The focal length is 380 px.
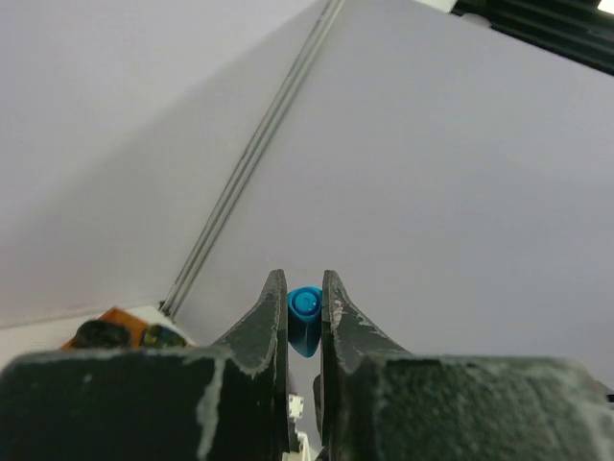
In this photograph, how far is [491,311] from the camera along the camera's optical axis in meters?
0.729

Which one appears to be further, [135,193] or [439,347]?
[439,347]

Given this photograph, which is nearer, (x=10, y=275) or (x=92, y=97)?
(x=92, y=97)

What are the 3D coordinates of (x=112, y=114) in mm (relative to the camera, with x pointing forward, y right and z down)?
(581, -314, -180)

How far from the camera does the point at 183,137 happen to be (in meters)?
0.731

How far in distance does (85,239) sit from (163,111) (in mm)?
268

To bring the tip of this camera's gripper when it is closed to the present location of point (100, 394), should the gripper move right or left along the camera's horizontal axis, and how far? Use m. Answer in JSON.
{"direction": "left", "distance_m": 0.016}

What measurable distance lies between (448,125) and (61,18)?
676 mm

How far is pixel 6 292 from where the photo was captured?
592mm

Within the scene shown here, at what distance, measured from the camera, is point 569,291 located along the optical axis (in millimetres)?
687

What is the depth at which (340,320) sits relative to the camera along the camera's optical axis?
0.094m

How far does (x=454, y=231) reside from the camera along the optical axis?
0.762m

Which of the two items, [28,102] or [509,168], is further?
[509,168]

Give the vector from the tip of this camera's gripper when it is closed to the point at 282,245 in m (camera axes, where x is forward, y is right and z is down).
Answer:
(0.741, -0.069, 0.018)

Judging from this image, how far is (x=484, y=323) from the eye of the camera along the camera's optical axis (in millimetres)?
732

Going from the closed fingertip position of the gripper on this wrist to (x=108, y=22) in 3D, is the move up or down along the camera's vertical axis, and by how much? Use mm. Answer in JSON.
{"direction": "up", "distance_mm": 301}

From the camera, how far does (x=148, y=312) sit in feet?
2.923

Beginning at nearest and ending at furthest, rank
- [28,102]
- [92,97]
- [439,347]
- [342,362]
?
[342,362]
[28,102]
[92,97]
[439,347]

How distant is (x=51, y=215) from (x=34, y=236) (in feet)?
0.136

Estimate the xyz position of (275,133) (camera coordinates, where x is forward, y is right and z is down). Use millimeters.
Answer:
(916, -91, -236)

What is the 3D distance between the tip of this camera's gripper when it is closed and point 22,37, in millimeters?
505

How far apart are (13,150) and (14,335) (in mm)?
325

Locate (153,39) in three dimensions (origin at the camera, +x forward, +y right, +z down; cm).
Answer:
(57.0, -24.6, -29.2)

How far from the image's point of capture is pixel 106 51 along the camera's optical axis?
52.1 cm

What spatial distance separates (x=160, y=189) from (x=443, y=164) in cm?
58.2

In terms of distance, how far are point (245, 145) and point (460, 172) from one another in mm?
496

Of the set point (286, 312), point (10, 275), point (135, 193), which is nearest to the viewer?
point (286, 312)
